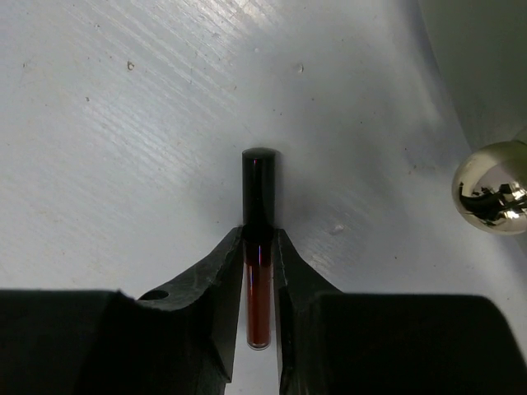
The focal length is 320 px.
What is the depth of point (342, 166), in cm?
13.3
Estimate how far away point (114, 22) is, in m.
0.113
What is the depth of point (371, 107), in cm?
12.3
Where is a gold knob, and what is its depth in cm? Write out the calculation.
Pixel: (489, 185)
Edges: (489, 146), (489, 232)
Size in pixels = 232 − 146 = 86 px
True size ≈ 2.2 cm
Distance from the camera = focal length × true size / size in pixels = 320 × 2.2 / 86 = 8.2 cm
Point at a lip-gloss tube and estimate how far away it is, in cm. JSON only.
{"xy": [258, 160], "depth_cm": 12.6}
